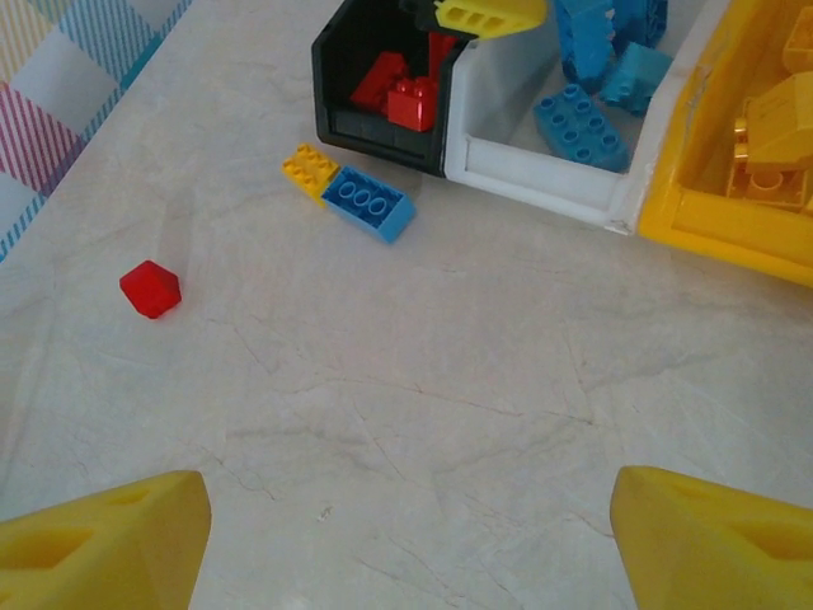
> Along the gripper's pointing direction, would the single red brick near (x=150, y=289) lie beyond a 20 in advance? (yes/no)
no
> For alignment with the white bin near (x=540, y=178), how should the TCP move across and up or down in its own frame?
Aiming the tool tip at the white bin near (x=540, y=178) without moving forward requires 3.0 in right and 0.5 in up.
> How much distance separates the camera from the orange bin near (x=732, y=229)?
The orange bin near (x=732, y=229) has a depth from the camera of 9.0 in.
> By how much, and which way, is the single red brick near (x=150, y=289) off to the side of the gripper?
The horizontal offset in the image from the tool tip to the single red brick near (x=150, y=289) is 8.1 in left.
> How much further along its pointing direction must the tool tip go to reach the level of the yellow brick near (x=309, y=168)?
To be level with the yellow brick near (x=309, y=168), the gripper must still advance 12.8 in.
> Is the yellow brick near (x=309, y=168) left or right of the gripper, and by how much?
Lining my fingers up with the yellow brick near (x=309, y=168) takes a sideways move of 2.9 in left.
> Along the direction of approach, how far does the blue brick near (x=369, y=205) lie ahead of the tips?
Only counting the approach direction, the blue brick near (x=369, y=205) is forward of the fingertip plane by 10.8 in.
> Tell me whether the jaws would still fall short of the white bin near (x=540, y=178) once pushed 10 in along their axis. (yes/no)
no
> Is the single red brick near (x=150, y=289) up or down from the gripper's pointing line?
To aim directly at the single red brick near (x=150, y=289), the end effector must shift, in its own frame, down.
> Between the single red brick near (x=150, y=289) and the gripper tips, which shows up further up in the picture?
The single red brick near (x=150, y=289) is further up in the picture.
